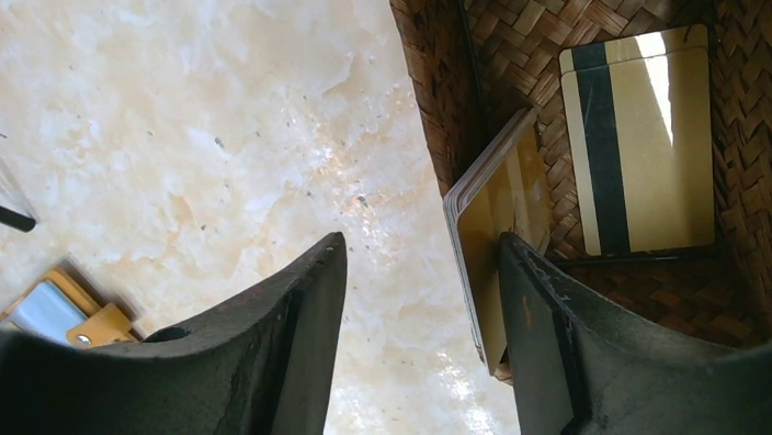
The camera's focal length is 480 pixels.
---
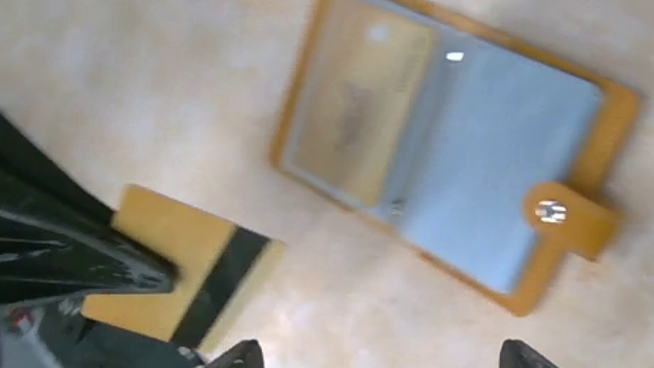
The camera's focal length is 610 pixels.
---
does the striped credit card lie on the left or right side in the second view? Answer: left
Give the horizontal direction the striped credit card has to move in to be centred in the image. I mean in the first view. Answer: left
